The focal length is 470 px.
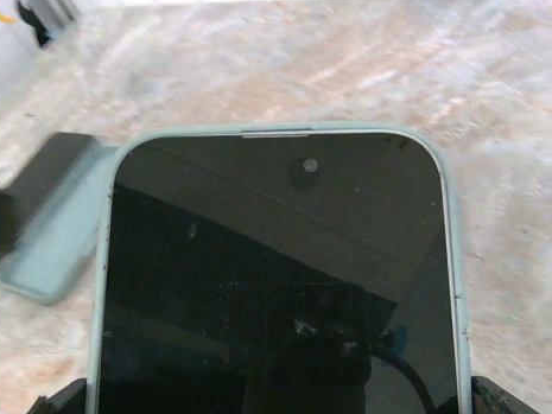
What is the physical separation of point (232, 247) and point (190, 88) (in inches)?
15.53

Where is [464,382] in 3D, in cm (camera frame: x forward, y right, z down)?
(8.5, 3.5, 3.3)

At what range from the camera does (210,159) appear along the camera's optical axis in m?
0.098

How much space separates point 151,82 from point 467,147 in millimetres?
328

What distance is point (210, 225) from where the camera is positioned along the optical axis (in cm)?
9.4

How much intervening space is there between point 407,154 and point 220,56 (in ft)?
1.374

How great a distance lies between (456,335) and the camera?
3.43 inches

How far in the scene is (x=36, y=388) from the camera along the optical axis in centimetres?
28.7

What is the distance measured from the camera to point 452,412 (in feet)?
0.273

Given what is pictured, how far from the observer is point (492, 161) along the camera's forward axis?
0.292m

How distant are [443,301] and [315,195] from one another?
0.107 feet

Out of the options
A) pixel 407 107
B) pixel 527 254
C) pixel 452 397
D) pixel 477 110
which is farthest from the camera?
pixel 407 107

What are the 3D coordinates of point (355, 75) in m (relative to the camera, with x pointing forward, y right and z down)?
(0.391, 0.066, -0.108)

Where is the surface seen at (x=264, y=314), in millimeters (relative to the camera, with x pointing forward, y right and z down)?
(89, -2, 21)

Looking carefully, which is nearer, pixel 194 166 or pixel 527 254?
pixel 194 166

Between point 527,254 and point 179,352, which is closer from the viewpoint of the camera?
point 179,352

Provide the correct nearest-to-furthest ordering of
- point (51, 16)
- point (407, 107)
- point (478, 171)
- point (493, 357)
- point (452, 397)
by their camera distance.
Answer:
point (452, 397) → point (493, 357) → point (478, 171) → point (407, 107) → point (51, 16)

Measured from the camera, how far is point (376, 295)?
89 mm

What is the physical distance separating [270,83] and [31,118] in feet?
0.959

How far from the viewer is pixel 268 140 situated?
98 mm

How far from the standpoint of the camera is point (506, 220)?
0.263 metres

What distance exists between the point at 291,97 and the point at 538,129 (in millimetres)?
189

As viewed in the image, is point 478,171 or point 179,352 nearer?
point 179,352
